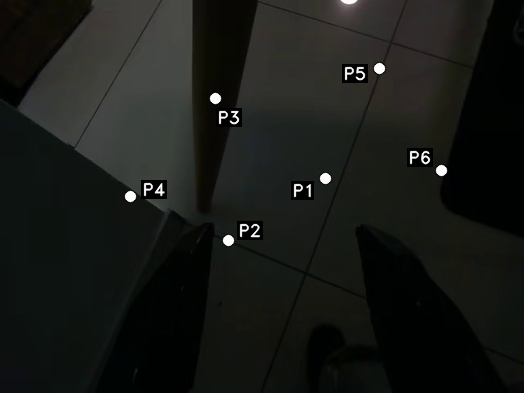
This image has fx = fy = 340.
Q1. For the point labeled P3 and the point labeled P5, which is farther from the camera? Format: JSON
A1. {"estimate": "point labeled P5"}

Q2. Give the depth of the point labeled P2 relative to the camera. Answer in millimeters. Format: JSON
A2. {"estimate_mm": 707}

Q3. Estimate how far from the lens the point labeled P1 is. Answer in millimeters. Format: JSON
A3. {"estimate_mm": 738}

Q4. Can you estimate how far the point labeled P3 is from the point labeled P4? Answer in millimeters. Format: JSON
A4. {"estimate_mm": 231}

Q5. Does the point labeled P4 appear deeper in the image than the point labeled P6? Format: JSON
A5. {"estimate": false}

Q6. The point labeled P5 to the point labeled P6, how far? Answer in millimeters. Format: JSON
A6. {"estimate_mm": 284}

